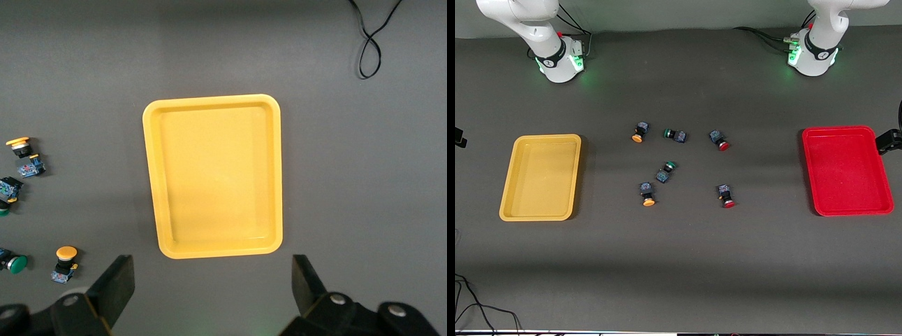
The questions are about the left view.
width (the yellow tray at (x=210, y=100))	26 cm.
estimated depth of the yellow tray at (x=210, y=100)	51 cm.
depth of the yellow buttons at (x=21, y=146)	54 cm.
